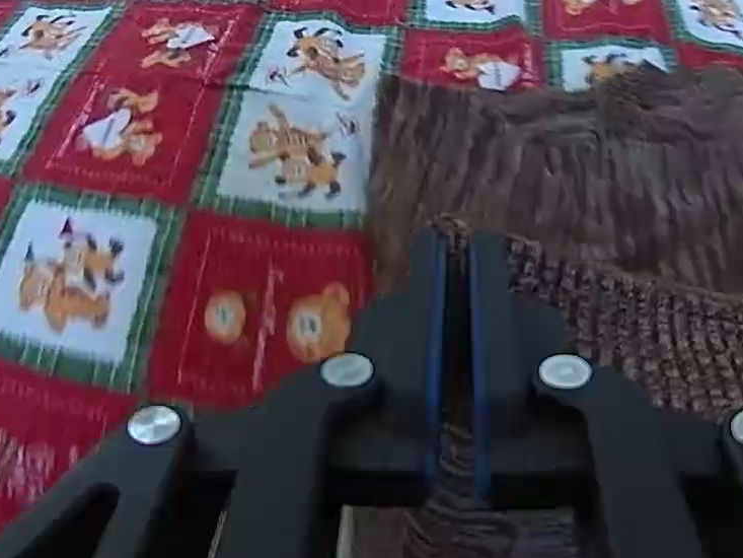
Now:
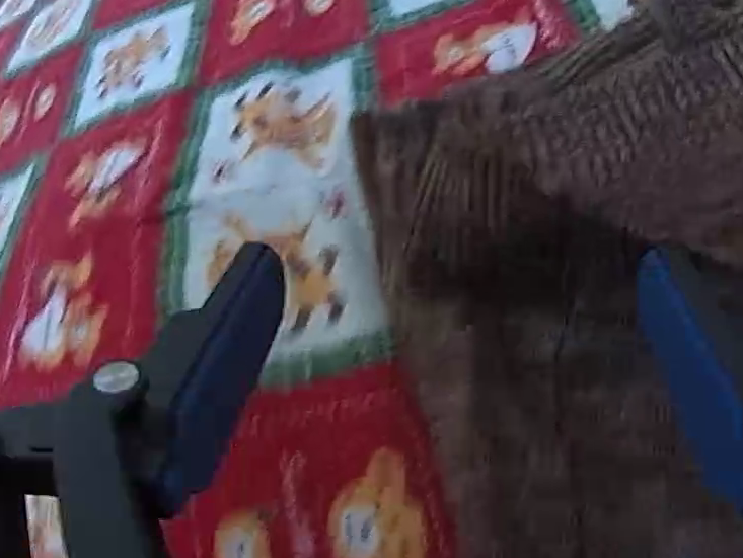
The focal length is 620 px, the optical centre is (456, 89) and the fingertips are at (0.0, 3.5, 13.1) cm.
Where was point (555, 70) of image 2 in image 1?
[522, 104]
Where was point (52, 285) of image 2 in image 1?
[118, 103]
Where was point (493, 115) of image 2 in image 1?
[473, 115]
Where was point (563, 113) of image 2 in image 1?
[517, 136]
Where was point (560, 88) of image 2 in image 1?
[520, 117]
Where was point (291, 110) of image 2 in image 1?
[335, 53]
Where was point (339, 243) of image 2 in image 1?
[346, 152]
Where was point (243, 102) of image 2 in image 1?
[302, 33]
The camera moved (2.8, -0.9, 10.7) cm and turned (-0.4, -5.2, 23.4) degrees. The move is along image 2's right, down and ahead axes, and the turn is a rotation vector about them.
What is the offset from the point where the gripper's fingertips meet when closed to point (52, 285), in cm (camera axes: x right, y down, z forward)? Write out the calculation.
Same point in image 1: (118, 103)
Lens distortion: too large to triangulate
Estimated depth ~ 20.6 cm
Right of the camera ~ -16.6 cm
Down from the camera ~ 8.0 cm
From the fingertips = (right, down, depth) - fingertips = (-16.6, 8.0, 20.6) - (0.0, 3.5, 13.1) = (-16.6, 4.5, 7.5) cm
Between the fingers? no
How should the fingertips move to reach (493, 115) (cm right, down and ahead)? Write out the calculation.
Same point in image 1: (473, 115)
Lens distortion: small
Without the rotation = (473, 115) rotated by (0.4, 5.2, -23.4) degrees = (536, 91)
Disparity in x = 536 - 493 = 43 px
Pixels from centre = 536 - 456 = 80 px
Depth = (focal length * move right - pixels from centre * move ahead) / disparity = (620 * 2.8 - 80 * 10.7) / 43 = (1736 - 856) / 43 = 880 / 43 = 20.5 cm
Right of the camera = (x - centre x) * depth / focal length = (493 - 456) * 20.5 / 620 = 1.2 cm
Down from the camera = (y - centre y) * depth / focal length = (115 - 89) * 20.5 / 620 = 0.9 cm
From the fingertips = (right, down, depth) - fingertips = (1.2, 0.9, 20.5) - (0.0, 3.5, 13.1) = (1.2, -2.6, 7.4) cm
Between the fingers? no
